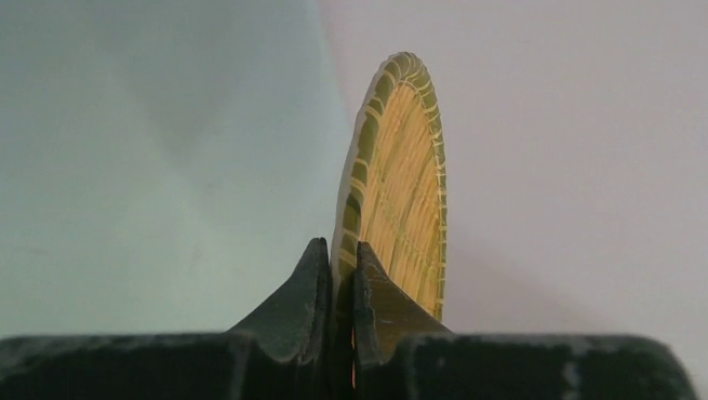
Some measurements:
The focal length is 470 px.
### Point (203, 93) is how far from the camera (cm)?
About 25.1 centimetres from the camera.

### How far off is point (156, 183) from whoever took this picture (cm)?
Looks like 22.2 centimetres.

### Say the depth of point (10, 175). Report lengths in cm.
It's roughly 15.7 centimetres from the lens.

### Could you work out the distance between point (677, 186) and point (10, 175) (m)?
Straight line: 0.475 metres.

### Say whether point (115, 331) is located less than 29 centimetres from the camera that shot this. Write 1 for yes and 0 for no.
1

